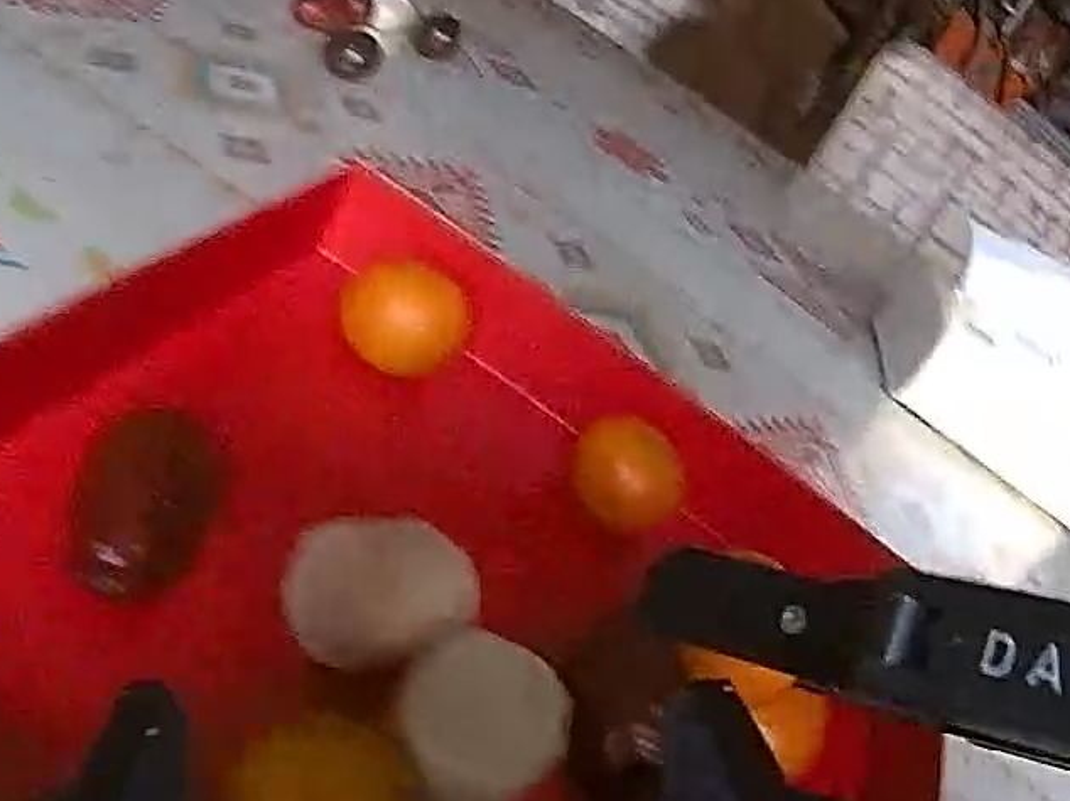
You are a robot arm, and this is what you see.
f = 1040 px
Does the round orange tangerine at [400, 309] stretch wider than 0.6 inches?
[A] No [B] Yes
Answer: B
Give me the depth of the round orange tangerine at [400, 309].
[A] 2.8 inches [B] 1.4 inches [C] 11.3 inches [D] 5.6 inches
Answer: C
